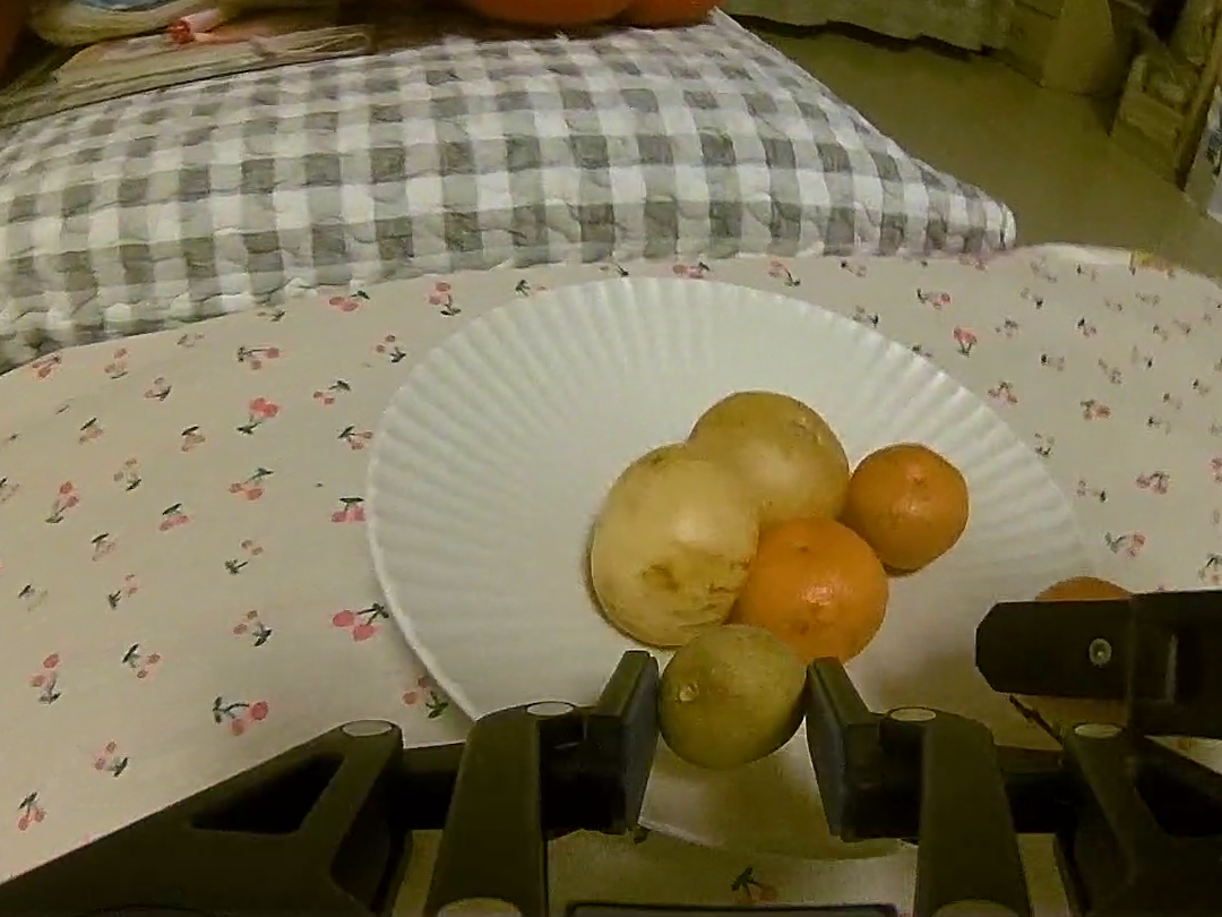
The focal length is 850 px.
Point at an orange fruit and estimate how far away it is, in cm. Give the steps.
Pixel: (814, 588)
Opposite edges: (755, 554), (880, 624)
Apparent size = sqrt((880 - 755)**2 + (624 - 554)**2) = 143 px
Real size ~ 3.8 cm
Distance from the camera = focal length * real size / apparent size = 850 * 3.8 / 143 = 22.6 cm
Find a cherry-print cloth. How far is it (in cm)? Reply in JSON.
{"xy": [117, 593], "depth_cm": 21.5}
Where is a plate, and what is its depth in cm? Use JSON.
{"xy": [500, 450], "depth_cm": 23.2}
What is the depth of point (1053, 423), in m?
0.337
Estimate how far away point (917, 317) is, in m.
0.374
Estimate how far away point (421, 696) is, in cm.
21.3
